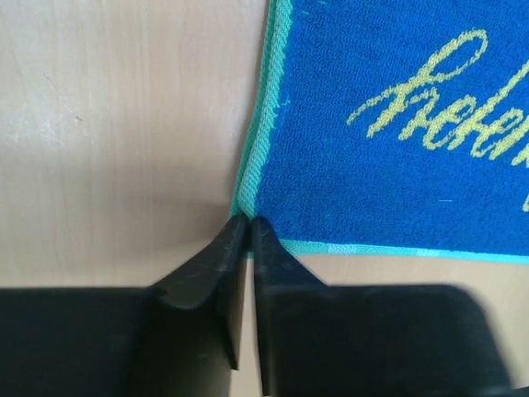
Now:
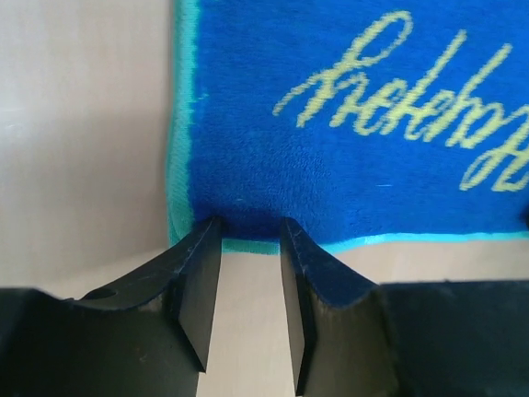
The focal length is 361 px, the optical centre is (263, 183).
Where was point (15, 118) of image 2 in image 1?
[114, 123]
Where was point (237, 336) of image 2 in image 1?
hidden
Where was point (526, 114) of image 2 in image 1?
out of view
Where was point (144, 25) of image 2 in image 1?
[240, 38]
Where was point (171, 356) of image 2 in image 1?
on the gripper
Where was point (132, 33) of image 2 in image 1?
[227, 46]
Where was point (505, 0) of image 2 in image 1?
out of view
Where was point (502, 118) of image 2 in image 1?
out of view
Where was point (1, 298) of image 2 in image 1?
on the gripper
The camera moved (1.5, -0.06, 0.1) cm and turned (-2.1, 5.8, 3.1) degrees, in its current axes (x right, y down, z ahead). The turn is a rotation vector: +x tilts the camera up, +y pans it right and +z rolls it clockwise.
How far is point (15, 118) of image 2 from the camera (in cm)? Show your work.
Same point in image 1: (114, 123)
Lens distortion: small
Corrected for the turn = (114, 123) rotated by (2.1, -5.8, -3.1) degrees = (64, 116)
Disparity in x = 64 − 15 = 49 px
Pixels from centre = 64 − 263 = -199 px
Depth = (focal length × move right − pixels from centre × move ahead) / disparity = (361 × 1.5 − (-199) × 0.1) / 49 = (541.5 − (-19.9)) / 49 = 561.4 / 49 = 11.5 cm
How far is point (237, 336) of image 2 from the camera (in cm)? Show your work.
Same point in image 1: hidden, so can't triangulate
Estimated depth ≈ 19.1 cm
